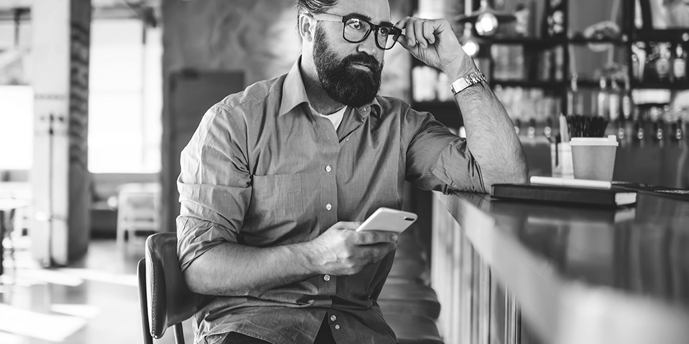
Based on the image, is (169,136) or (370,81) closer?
(370,81)

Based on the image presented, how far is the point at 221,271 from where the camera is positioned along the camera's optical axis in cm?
143

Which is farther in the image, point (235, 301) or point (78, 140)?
point (78, 140)

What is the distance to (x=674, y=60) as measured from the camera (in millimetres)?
4617

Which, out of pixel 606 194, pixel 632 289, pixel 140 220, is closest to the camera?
pixel 632 289

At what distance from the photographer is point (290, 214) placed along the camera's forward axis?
1.61 meters

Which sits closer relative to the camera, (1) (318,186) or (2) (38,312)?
(1) (318,186)

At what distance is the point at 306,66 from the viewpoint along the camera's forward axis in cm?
181

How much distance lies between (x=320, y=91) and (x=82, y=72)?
242 inches

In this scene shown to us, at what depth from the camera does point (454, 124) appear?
4.62 metres

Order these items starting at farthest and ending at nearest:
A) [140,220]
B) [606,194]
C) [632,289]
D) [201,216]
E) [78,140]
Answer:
[140,220]
[78,140]
[201,216]
[606,194]
[632,289]

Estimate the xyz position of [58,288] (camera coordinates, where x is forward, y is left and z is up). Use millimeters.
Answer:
(5636, 2577, -1050)

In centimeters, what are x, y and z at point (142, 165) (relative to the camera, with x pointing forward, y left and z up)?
(1043, 335, 11)

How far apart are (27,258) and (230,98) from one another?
673 centimetres

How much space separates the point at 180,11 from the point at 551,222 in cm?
721

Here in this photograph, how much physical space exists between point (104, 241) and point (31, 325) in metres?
4.79

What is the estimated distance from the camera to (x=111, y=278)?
613 centimetres

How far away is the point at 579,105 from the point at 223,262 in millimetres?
4123

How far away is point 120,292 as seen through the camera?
5.53m

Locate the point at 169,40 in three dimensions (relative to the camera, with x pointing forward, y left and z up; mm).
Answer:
(7542, 2103, 1579)

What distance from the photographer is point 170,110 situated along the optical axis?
756 cm

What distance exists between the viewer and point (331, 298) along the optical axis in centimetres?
157

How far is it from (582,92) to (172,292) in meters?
4.30
